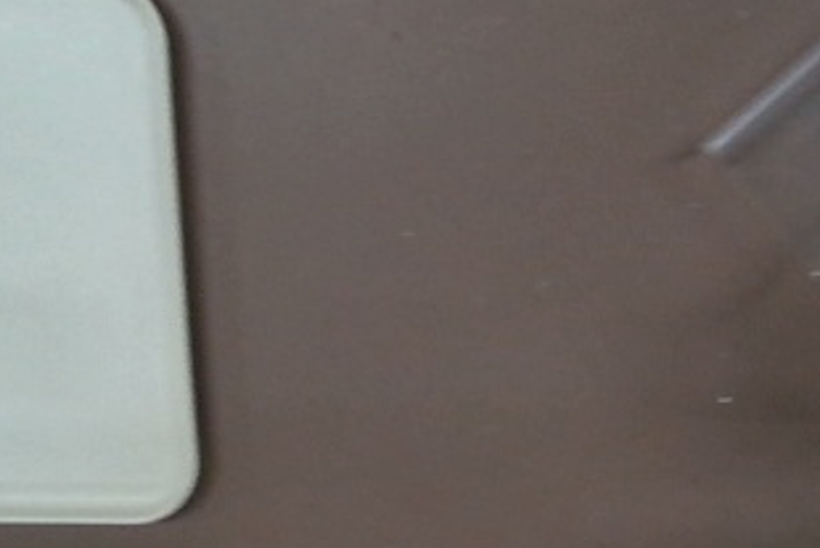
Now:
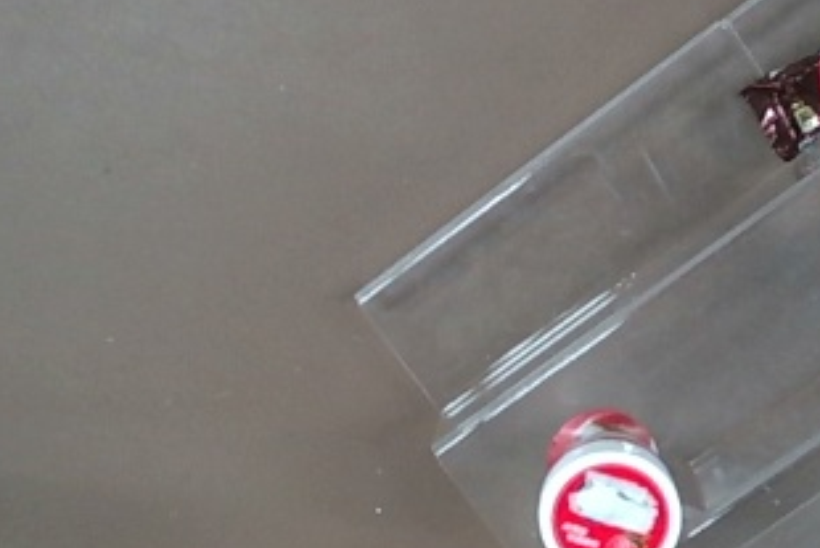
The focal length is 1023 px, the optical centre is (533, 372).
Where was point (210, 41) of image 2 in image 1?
out of view
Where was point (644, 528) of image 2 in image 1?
out of view
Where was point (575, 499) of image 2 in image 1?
out of view
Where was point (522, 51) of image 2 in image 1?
out of view
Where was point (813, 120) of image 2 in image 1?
out of view
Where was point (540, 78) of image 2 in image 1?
out of view
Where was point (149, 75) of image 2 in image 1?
out of view
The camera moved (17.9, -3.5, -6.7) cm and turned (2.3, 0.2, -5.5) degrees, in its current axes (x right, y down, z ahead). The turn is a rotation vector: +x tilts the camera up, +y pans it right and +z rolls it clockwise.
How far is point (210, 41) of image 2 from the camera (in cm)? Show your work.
Same point in image 1: out of view, so can't triangulate
Estimated depth ≈ 53.0 cm
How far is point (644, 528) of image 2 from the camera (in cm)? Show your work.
Same point in image 1: out of view, so can't triangulate
Estimated depth ≈ 39.0 cm
